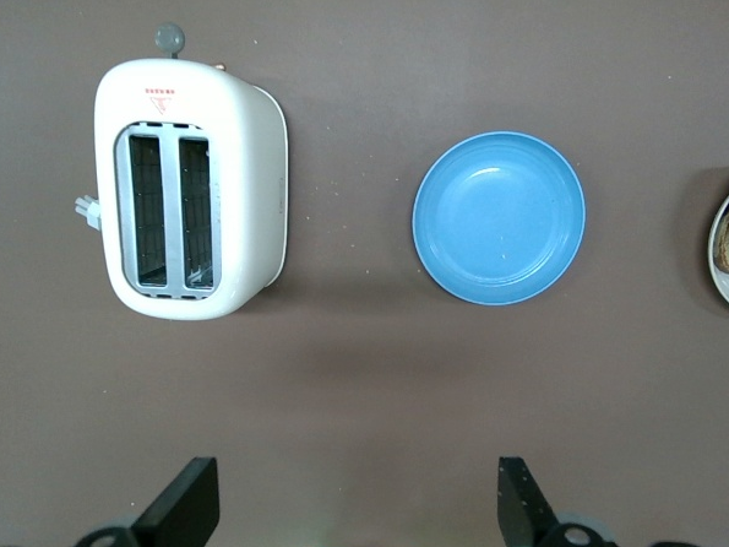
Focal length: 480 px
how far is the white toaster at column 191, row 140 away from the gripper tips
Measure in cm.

34.3cm

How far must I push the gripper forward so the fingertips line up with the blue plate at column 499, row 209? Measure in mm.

408mm

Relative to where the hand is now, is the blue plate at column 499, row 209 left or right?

right

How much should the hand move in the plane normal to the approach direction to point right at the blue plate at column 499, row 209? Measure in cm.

13.8cm to the right, then 11.9cm up

